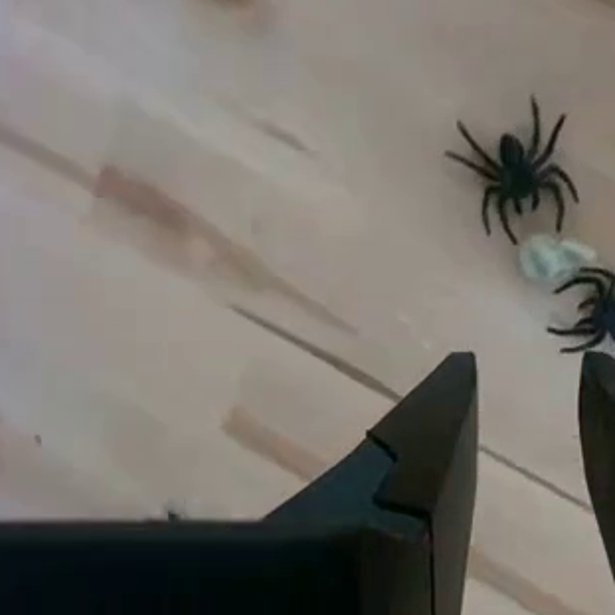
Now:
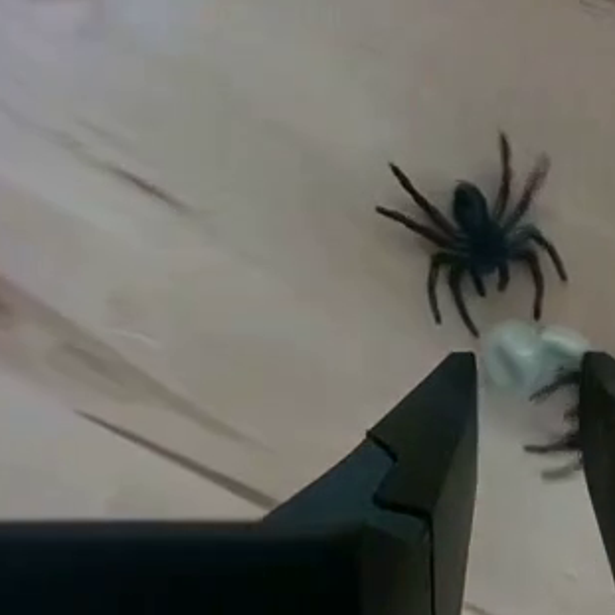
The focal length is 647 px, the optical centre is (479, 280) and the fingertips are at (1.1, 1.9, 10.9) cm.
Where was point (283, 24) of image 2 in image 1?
[387, 25]
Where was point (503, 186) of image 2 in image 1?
[534, 136]
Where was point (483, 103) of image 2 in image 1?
[522, 78]
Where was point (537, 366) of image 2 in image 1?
[558, 264]
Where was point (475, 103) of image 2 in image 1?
[516, 78]
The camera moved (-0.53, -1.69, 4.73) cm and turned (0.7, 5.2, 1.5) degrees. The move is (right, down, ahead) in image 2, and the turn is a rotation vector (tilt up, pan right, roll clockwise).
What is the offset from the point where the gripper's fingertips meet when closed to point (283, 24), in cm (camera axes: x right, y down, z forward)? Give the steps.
Same point in image 1: (387, 25)
Lens distortion: small
With the camera's turn undone = (387, 25) rotated by (-0.7, -5.2, -1.5) degrees = (320, 33)
Parallax in x = 320 - 283 = 37 px
Pixels from centre = 320 - 479 = -159 px
Depth = (focal length · move right - pixels from centre · move ahead) / parallax = (647 · (-0.53) - (-159) · 4.73) / 37 = (-342.91 - (-752.07)) / 37 = 409.16 / 37 = 11.1 cm
Right of the camera = (x - centre x) · depth / focal length = (283 - 479) · 11.1 / 647 = -3.4 cm
Down from the camera = (y - centre y) · depth / focal length = (24 - 280) · 11.1 / 647 = -4.4 cm
From the fingertips = (right, down, depth) - fingertips = (-3.4, -4.4, 11.1) - (1.1, 1.9, 10.9) = (-4.5, -6.3, 0.2) cm
If I closed now, would that point be between the fingertips? no
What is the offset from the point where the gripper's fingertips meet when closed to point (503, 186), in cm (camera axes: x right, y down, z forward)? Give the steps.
Same point in image 1: (534, 136)
Lens distortion: small
With the camera's turn undone = (534, 136) rotated by (-0.7, -5.2, -1.5) degrees = (471, 144)
Parallax in y = 144 - 186 = -42 px
Pixels from centre = 144 - 280 = -136 px
Depth = (focal length · move down - pixels from centre · move ahead) / parallax = (647 · (-1.69) - (-136) · 4.73) / (-42) = (-1093.43 - (-643.28)) / (-42) = -450.15 / (-42) = 10.7 cm
Right of the camera = (x - centre x) · depth / focal length = (503 - 479) · 10.7 / 647 = 0.4 cm
Down from the camera = (y - centre y) · depth / focal length = (186 - 280) · 10.7 / 647 = -1.6 cm
From the fingertips = (right, down, depth) - fingertips = (0.4, -1.6, 10.7) - (1.1, 1.9, 10.9) = (-0.7, -3.5, -0.2) cm
If I closed now, would that point be between the fingertips? no
